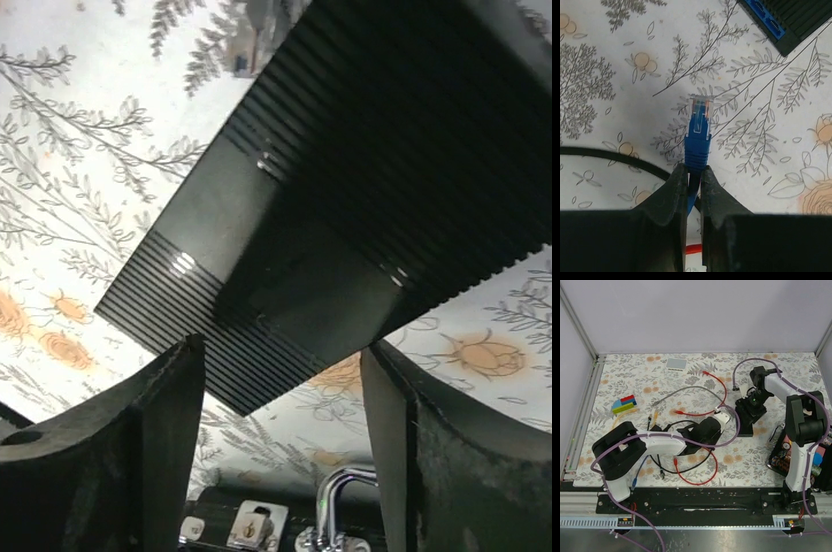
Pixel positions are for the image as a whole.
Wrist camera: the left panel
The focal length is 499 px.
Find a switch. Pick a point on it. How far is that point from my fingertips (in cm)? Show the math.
Where the fingertips would meet: pixel (281, 342), depth: about 14.9 cm
Switch: pixel (391, 173), depth: about 9.9 cm
Forward = object depth - fingertip depth = 9.9 - 14.9 = -5.0 cm
Right of the fingertips: about 2.2 cm
Down from the fingertips: about -4.0 cm
Straight-line distance = sqrt(forward^2 + right^2 + down^2) = sqrt((-5.0)^2 + 2.2^2 + (-4.0)^2) = 6.8 cm
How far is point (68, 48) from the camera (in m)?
0.136
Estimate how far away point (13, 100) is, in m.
0.155
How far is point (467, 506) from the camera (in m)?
0.064
